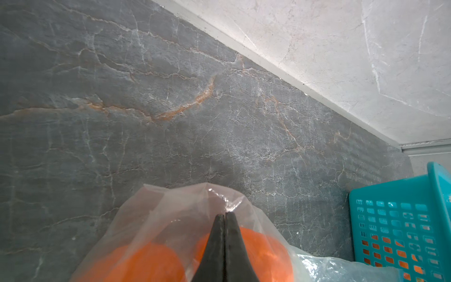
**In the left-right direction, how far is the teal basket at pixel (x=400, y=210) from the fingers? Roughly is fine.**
0.23 m to the right

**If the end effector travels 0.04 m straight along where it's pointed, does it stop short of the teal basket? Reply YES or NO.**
YES

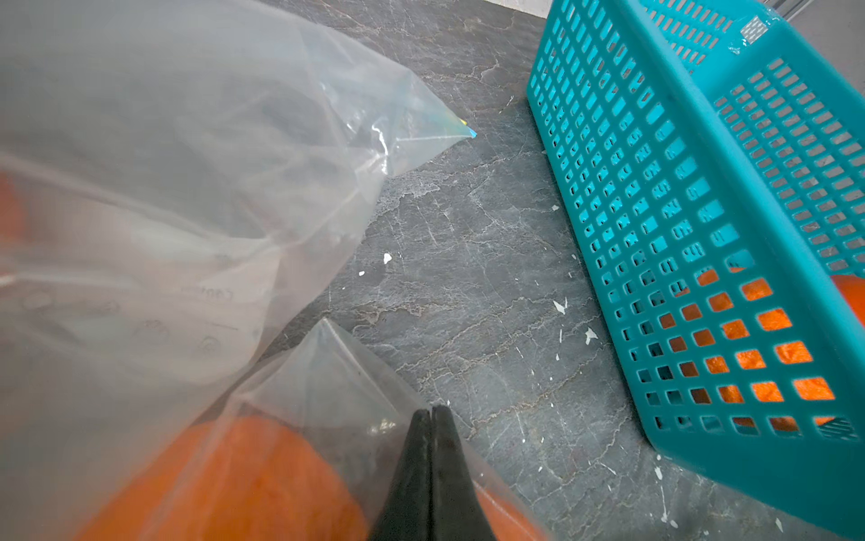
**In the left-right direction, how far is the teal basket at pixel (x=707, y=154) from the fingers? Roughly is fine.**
0.11 m to the right

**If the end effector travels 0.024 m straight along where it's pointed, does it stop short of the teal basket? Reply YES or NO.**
YES

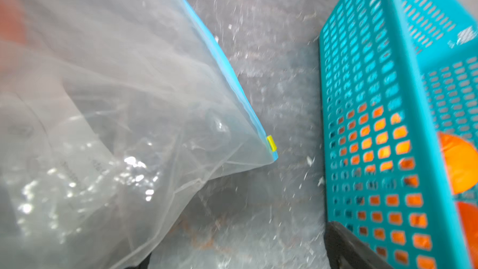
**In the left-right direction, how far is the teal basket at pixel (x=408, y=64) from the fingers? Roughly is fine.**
0.12 m to the right

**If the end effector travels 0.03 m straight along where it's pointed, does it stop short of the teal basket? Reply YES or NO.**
YES

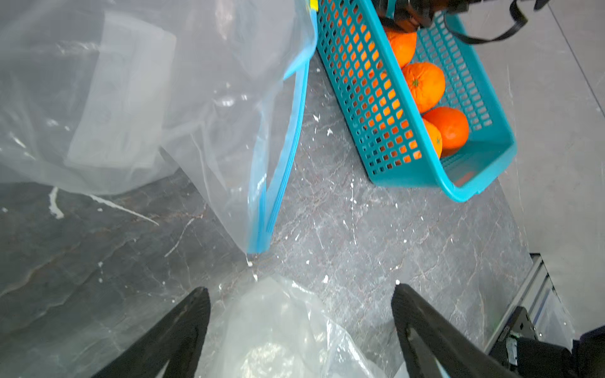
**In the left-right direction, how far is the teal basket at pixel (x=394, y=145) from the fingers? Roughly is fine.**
0.10 m to the right

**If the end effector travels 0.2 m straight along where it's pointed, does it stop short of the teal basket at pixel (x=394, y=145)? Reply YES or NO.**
NO

